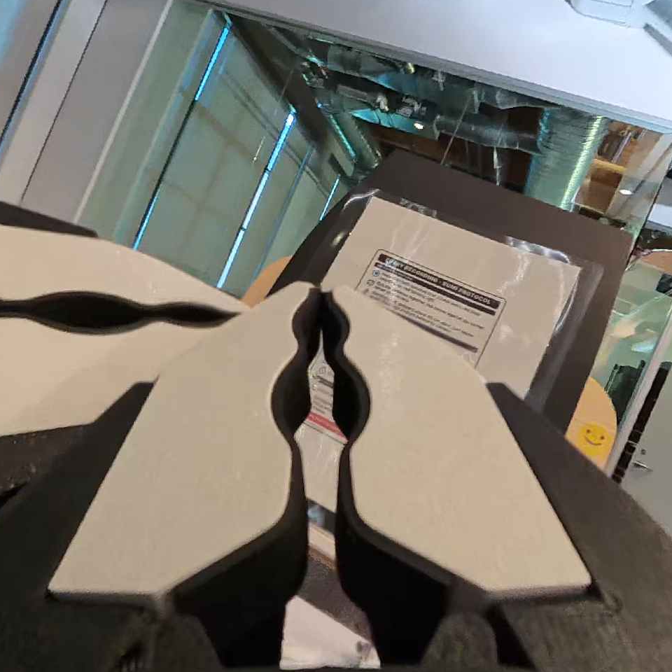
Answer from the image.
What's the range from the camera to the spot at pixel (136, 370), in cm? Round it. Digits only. 11
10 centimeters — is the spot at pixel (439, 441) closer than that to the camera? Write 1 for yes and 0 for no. 1
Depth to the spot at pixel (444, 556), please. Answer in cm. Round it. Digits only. 7
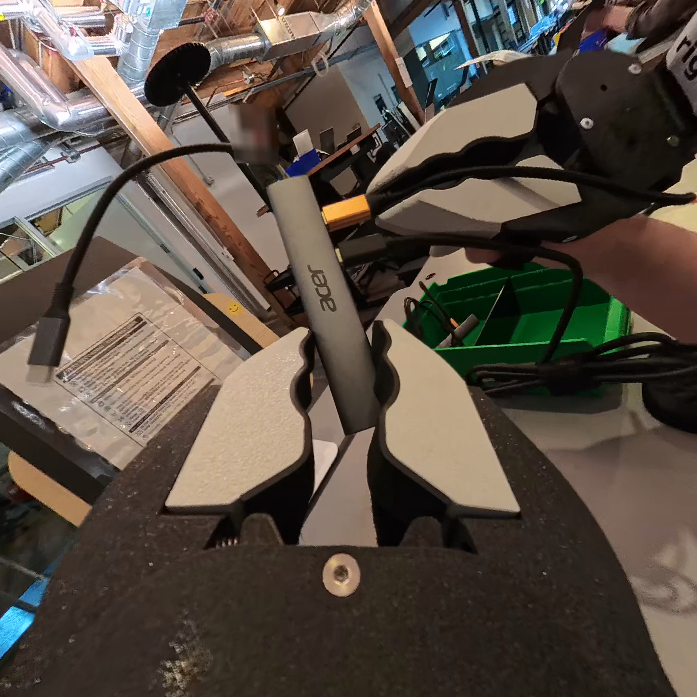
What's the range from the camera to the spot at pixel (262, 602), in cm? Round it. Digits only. 5
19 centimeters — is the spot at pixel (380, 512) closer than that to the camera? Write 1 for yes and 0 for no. 0
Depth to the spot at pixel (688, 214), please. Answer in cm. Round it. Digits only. 54
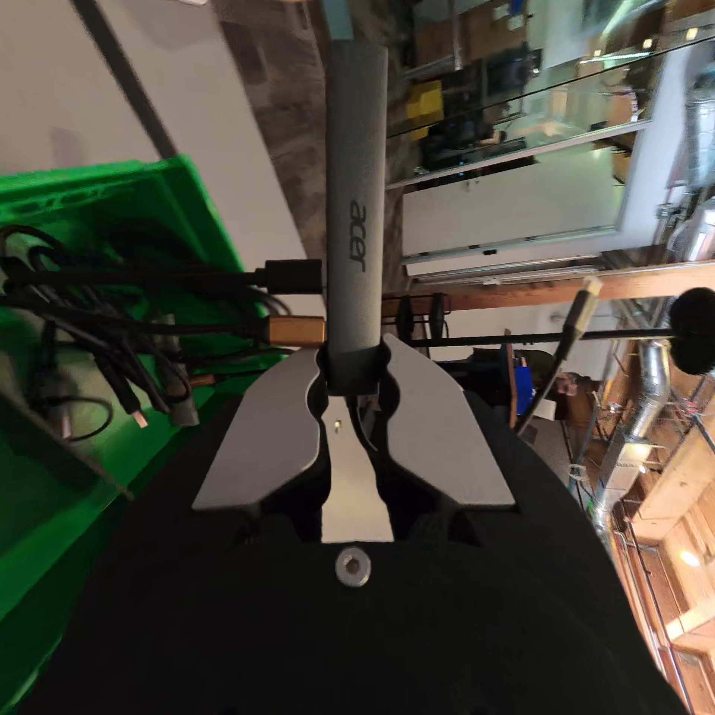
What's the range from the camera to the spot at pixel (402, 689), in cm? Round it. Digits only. 4
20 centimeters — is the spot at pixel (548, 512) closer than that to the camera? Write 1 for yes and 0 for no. 1
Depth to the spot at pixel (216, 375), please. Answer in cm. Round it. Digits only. 27
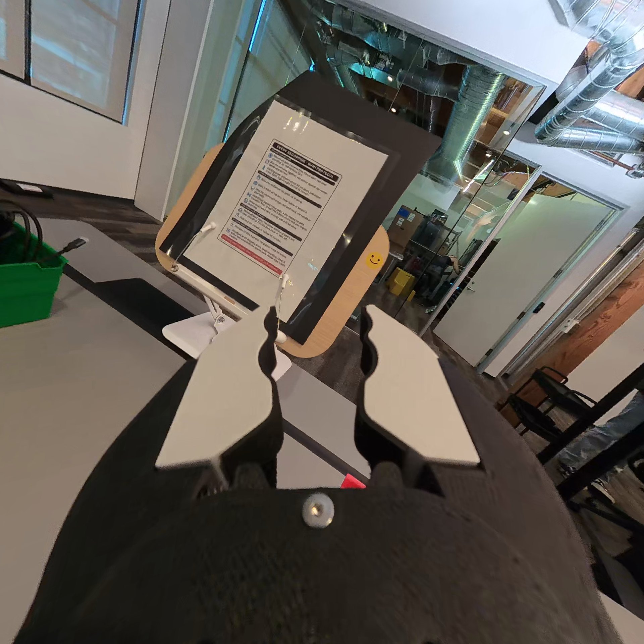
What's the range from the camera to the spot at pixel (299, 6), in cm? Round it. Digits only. 344
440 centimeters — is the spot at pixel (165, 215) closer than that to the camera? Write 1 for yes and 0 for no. 1
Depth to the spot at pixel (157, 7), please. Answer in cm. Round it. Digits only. 237
